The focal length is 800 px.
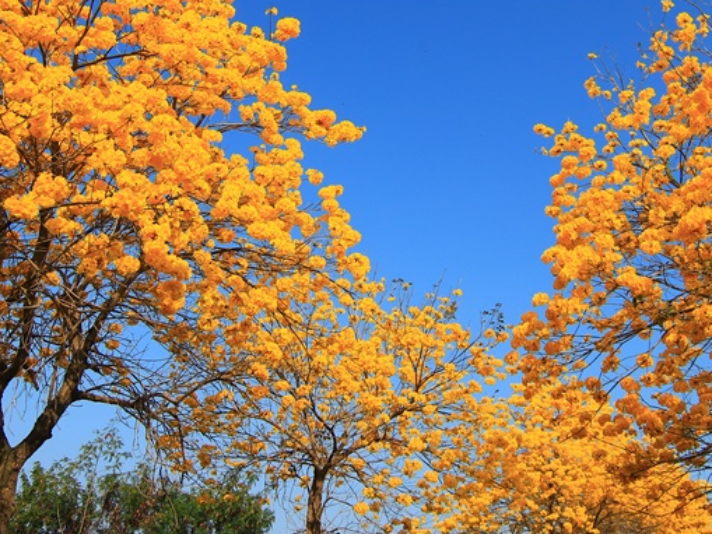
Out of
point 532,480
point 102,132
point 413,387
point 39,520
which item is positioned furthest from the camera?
point 39,520

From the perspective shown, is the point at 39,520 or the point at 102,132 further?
the point at 39,520

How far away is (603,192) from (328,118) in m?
2.86

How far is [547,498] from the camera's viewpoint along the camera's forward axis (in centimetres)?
1583

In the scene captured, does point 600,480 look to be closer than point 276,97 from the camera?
No

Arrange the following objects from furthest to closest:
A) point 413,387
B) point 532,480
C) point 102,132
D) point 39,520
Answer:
point 39,520 > point 532,480 > point 413,387 > point 102,132

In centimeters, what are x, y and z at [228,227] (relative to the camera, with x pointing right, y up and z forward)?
(-118, 39, 751)

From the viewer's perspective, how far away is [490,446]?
1304 centimetres

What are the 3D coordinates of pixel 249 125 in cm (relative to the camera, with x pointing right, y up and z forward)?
(-102, 138, 769)

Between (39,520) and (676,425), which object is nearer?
(676,425)

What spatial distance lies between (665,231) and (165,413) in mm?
5111

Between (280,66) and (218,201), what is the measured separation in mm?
1787

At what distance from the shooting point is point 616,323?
674 centimetres

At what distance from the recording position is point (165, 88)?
694cm

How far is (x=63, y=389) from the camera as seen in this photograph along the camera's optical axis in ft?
26.9

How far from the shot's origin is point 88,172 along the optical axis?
671cm

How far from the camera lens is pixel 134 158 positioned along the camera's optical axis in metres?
6.08

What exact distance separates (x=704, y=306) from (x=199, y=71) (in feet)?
15.2

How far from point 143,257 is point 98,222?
63 cm

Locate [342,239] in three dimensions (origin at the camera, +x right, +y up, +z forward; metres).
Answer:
(-0.14, 0.31, 8.73)

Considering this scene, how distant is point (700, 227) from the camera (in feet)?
19.2

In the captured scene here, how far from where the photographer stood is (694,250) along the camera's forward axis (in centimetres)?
621

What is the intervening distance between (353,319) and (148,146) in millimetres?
6660
